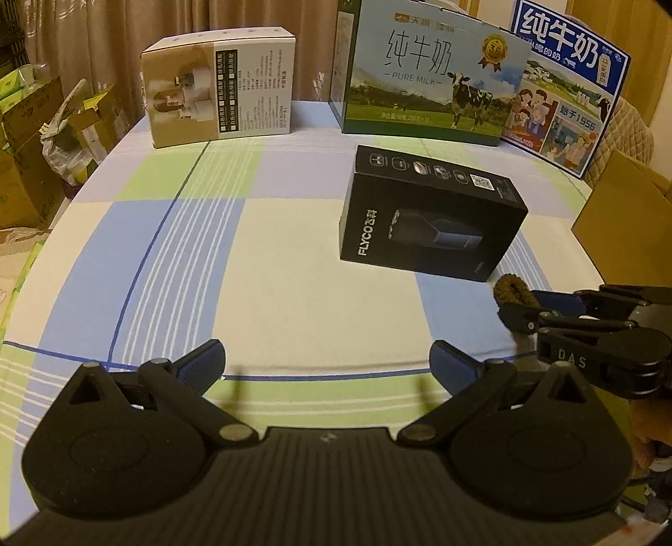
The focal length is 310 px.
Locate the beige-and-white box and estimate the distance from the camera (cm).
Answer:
(219, 87), 31.1 cm

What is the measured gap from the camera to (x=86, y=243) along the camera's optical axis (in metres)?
0.229

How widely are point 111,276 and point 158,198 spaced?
10.2cm

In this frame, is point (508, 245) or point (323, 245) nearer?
point (508, 245)

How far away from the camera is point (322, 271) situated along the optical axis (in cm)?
23.7

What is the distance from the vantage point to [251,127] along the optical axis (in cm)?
36.5

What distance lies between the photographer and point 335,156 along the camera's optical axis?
355mm

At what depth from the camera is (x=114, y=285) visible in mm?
205

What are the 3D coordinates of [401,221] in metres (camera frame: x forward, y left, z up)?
(0.209, -0.050, 0.031)

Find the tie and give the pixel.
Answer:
(510, 289)

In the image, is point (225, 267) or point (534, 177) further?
point (534, 177)

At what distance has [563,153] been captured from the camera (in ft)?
1.413

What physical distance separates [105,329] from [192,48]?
0.301 meters

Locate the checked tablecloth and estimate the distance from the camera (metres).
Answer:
(293, 294), 0.221 metres

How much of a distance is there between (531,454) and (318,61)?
1.396 m

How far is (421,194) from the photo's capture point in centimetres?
19.3

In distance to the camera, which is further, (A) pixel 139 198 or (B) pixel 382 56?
(B) pixel 382 56

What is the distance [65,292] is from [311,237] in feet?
0.726

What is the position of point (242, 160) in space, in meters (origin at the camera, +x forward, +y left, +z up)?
(0.333, 0.097, 0.120)

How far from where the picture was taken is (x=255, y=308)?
209mm
